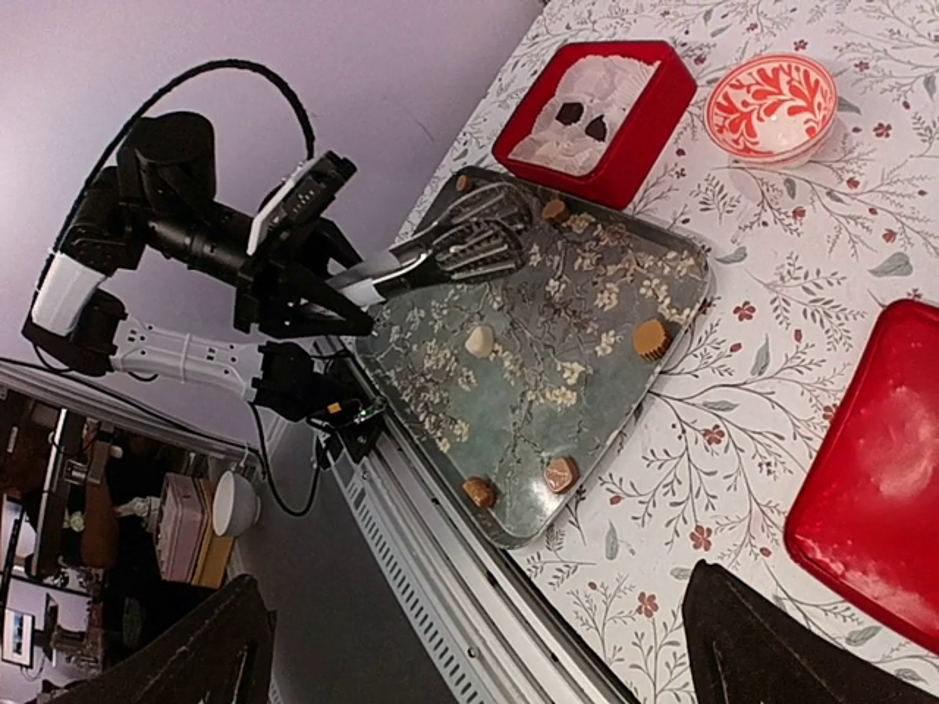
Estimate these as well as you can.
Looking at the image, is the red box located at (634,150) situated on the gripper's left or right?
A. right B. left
A

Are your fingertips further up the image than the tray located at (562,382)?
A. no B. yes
A

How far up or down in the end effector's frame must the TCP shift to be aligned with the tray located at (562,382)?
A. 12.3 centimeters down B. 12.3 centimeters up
A

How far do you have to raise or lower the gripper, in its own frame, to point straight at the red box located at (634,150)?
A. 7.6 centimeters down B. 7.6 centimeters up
B

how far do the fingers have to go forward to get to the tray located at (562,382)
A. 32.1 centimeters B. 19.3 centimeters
A

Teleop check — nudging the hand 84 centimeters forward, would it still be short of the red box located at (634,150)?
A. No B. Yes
A

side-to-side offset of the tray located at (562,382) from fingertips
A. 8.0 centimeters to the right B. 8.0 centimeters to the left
A

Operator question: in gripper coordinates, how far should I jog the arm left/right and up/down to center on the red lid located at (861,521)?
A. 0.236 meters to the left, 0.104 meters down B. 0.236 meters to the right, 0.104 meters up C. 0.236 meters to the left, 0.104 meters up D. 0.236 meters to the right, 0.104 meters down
D

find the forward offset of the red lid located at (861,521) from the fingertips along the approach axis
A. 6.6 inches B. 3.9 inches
B

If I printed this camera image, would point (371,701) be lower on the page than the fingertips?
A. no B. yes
B

